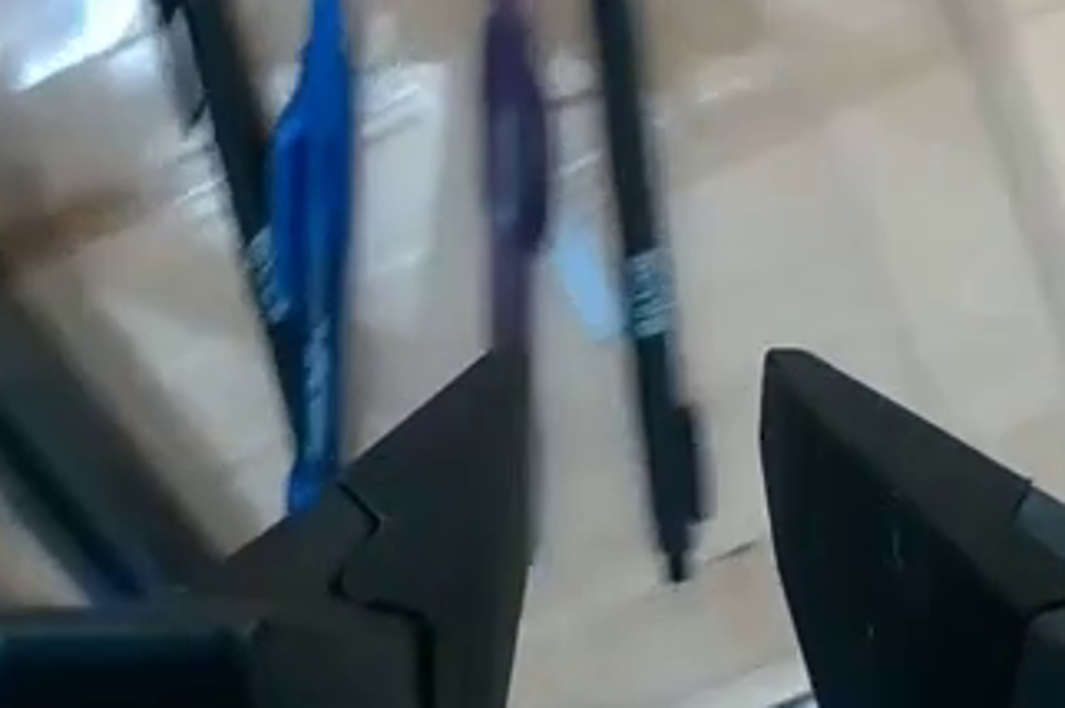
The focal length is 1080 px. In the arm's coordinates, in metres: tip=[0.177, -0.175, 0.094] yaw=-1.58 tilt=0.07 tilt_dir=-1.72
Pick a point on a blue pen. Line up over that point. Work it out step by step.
Blue pen: pixel (312, 140)
Going straight down, the gripper lands at: (582, 118)
Offset right in the image ~ -0.052 m
Offset up in the image ~ -0.001 m
Image right, in the arm's axes = (cos(yaw), sin(yaw)) = (cos(-1.58), sin(-1.58)) = (-0.009, -1.000)
Image up, in the arm's axes = (-sin(yaw), cos(yaw)) = (1.000, -0.009)
Move = offset right * image right + offset up * image up = -0.052 * (-0.009, -1.000) + (-0.001) * (1.000, -0.009) = (-0.001, 0.052) m
Goal = tip + move = (0.177, -0.175) + (-0.001, 0.052) = (0.176, -0.123) m
Distance to move = sqrt((-0.001)**2 + 0.052**2) = 0.052 m
Lined up to begin with (within 0.02 m)? 0.052 >= 0.02, so no
